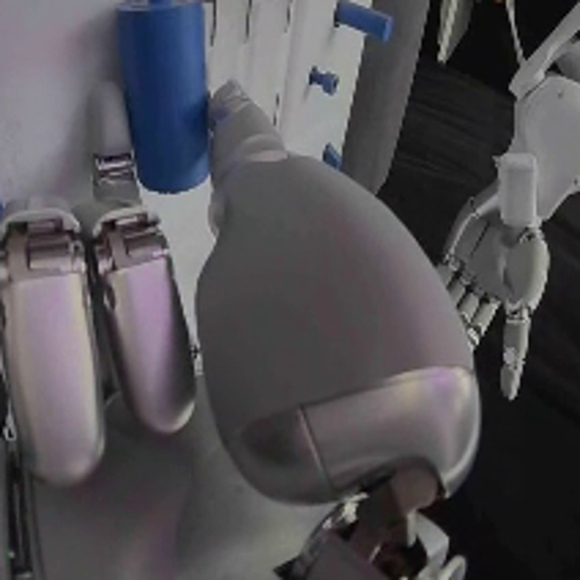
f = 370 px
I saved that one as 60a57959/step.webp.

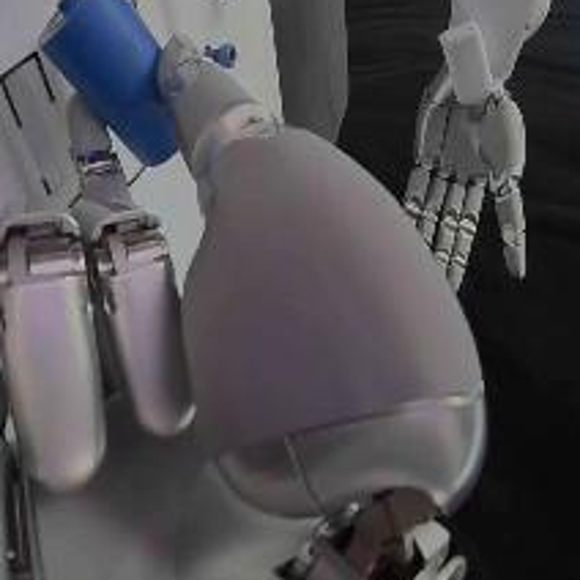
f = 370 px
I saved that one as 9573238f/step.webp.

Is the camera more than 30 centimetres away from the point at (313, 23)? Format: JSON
{"result": true}
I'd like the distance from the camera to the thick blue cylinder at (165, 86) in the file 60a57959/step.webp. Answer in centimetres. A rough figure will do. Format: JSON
{"result_cm": 11}
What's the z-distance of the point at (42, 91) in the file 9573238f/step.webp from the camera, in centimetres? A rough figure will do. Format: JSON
{"result_cm": 12}
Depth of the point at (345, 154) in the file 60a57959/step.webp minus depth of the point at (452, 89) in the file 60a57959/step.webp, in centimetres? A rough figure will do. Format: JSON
{"result_cm": -154}
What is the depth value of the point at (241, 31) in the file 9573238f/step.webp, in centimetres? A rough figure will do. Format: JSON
{"result_cm": 26}
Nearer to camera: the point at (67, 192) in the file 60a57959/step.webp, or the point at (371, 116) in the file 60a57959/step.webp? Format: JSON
{"result": "point at (67, 192) in the file 60a57959/step.webp"}
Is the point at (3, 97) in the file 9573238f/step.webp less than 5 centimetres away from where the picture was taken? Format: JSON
{"result": false}
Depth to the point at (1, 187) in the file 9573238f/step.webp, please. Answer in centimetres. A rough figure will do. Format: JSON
{"result_cm": 11}
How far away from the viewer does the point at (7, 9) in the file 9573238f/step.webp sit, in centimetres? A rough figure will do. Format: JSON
{"result_cm": 9}
